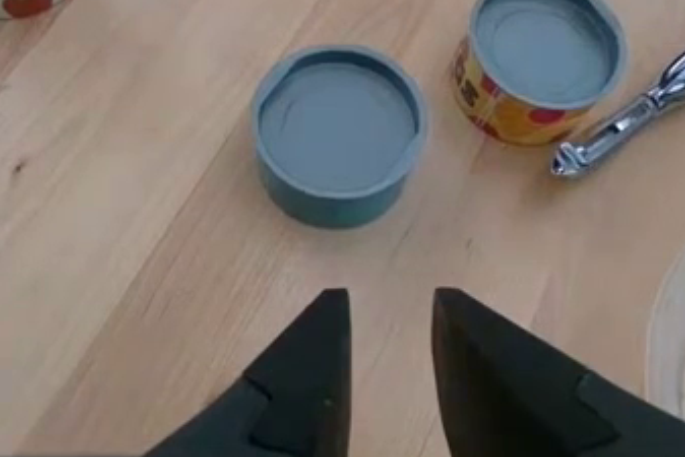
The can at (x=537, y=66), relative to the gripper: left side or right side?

right

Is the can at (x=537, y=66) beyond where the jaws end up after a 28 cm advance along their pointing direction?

nope

